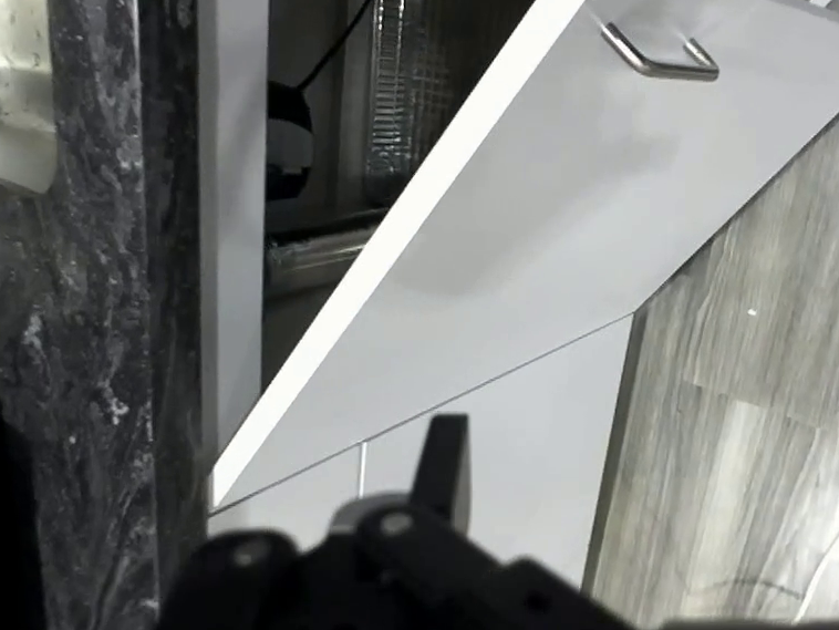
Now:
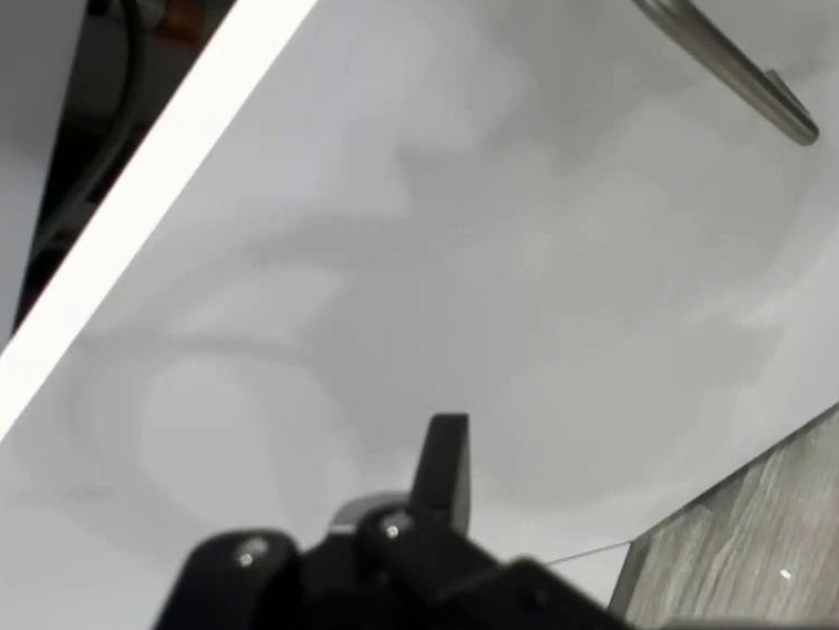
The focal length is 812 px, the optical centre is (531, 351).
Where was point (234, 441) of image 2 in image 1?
[440, 284]
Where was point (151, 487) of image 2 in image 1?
[403, 316]
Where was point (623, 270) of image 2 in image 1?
[622, 147]
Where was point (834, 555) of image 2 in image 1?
[786, 291]
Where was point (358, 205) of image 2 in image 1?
[510, 161]
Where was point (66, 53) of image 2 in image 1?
[260, 75]
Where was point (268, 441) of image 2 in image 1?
[453, 281]
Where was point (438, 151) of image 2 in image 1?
[544, 129]
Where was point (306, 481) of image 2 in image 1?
[463, 301]
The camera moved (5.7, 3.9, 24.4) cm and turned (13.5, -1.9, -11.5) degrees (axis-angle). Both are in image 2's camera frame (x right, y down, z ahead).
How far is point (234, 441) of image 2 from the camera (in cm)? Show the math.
Match in image 1: (440, 284)
Lens distortion: small
Corrected for the turn = (440, 284) rotated by (-13.5, 1.9, 11.5) degrees = (463, 461)
Shift in x = 463 − 234 = 229 px
Pixels from centre = 463 − 531 = -68 px
Depth = (focal length × move right − pixels from centre × move ahead) ÷ shift = (812 × 5.7 − (-68) × 24.4) ÷ 229 = (4628.4 − (-1659.2)) ÷ 229 = 6287.6 ÷ 229 = 27.5 cm
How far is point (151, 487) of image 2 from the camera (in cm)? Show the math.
Match in image 1: (403, 316)
Lens distortion: small
Corrected for the turn = (403, 316) rotated by (-13.5, 1.9, 11.5) degrees = (419, 485)
Shift in x = 419 − 151 = 268 px
Pixels from centre = 419 − 531 = -112 px
Depth = (focal length × move right − pixels from centre × move ahead) ÷ shift = (812 × 5.7 − (-112) × 24.4) ÷ 268 = (4628.4 − (-2732.8)) ÷ 268 = 7361.2 ÷ 268 = 27.5 cm
